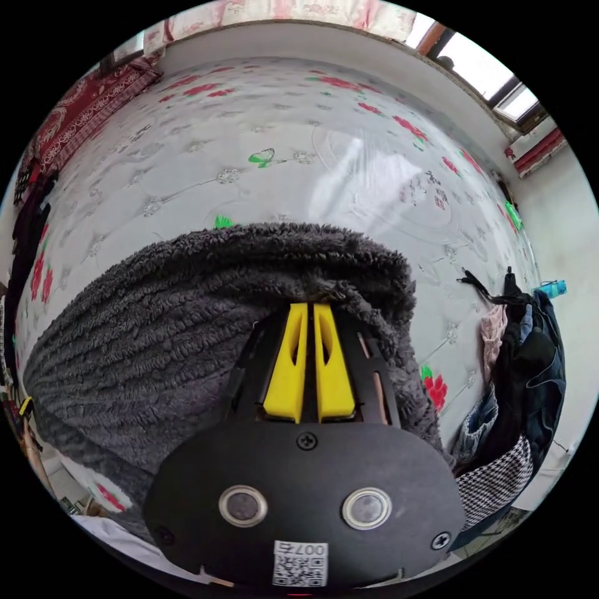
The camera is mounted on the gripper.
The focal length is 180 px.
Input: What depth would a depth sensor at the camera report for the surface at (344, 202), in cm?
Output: 20.8 centimetres.
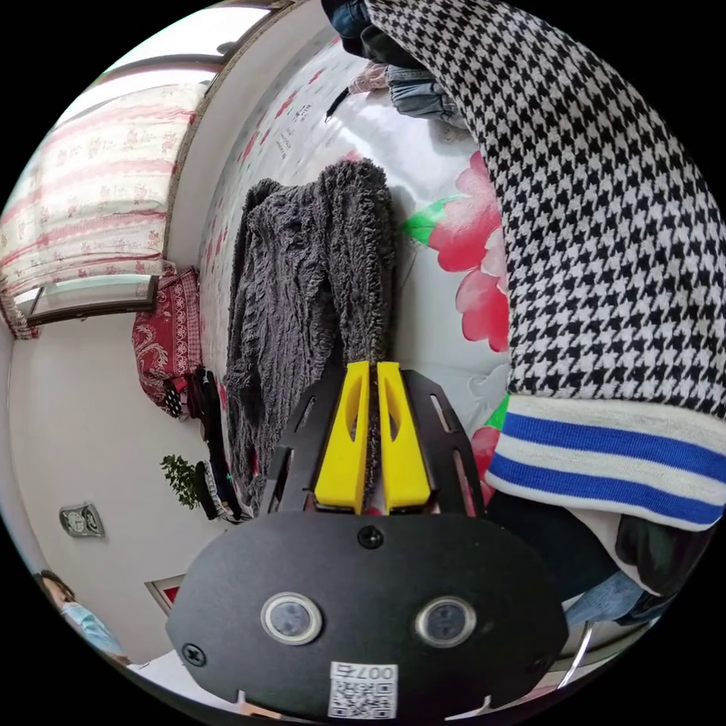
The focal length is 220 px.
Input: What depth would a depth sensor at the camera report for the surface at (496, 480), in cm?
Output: 11.7 centimetres.
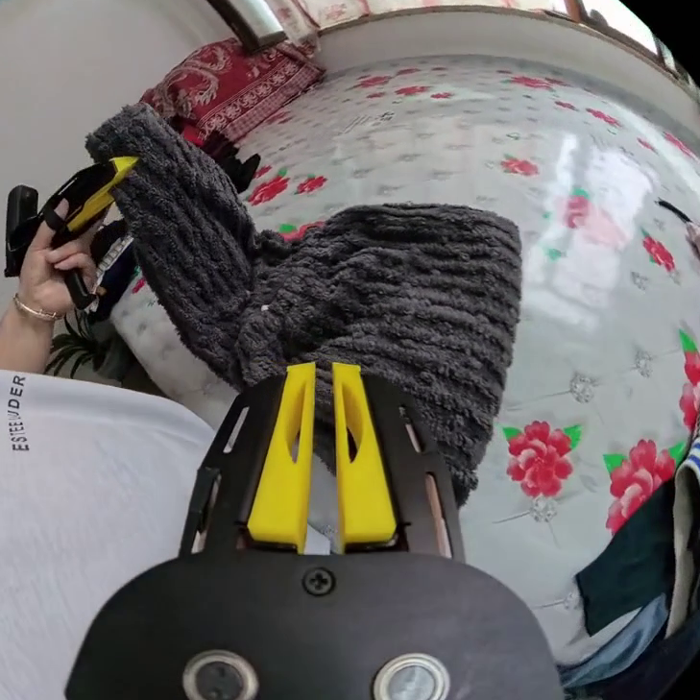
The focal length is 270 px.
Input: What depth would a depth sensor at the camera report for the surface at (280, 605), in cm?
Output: 3.5 centimetres.
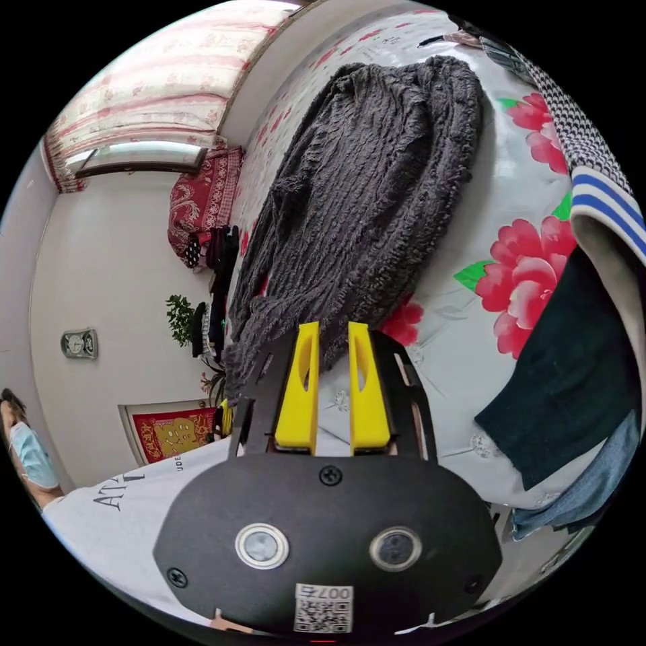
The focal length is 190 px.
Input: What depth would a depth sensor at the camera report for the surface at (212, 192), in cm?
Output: 157.9 centimetres.
